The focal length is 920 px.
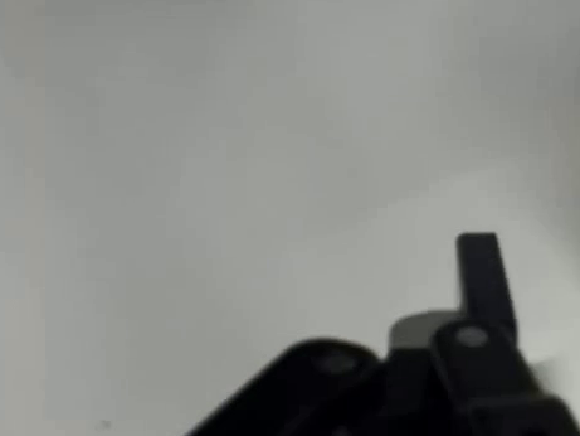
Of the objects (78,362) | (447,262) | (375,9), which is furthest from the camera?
(78,362)

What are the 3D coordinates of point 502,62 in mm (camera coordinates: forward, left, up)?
(272, -64, 47)

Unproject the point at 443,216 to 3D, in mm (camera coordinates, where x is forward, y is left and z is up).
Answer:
(290, -49, 1)

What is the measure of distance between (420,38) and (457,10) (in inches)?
0.54

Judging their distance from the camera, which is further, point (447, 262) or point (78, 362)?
point (78, 362)

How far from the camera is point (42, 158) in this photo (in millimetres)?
302

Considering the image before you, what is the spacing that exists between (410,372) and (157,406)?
21.0cm

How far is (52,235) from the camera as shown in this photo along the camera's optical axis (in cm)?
30.9

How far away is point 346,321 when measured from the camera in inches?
12.03

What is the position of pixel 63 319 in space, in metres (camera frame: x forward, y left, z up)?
(0.319, 0.073, -0.033)

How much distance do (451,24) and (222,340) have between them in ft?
0.420

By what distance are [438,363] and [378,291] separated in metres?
0.180

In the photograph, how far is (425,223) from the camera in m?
0.291

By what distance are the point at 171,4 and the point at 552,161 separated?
12.5 cm

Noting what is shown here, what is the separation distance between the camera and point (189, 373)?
1.046 ft

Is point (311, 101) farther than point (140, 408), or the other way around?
point (140, 408)

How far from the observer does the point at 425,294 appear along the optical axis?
299 mm

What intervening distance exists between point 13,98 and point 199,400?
0.115m

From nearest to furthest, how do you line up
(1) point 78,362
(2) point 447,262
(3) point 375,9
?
1. (3) point 375,9
2. (2) point 447,262
3. (1) point 78,362

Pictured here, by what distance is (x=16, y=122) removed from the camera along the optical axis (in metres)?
0.299

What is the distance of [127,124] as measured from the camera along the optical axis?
0.294 meters

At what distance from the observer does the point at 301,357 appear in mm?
123
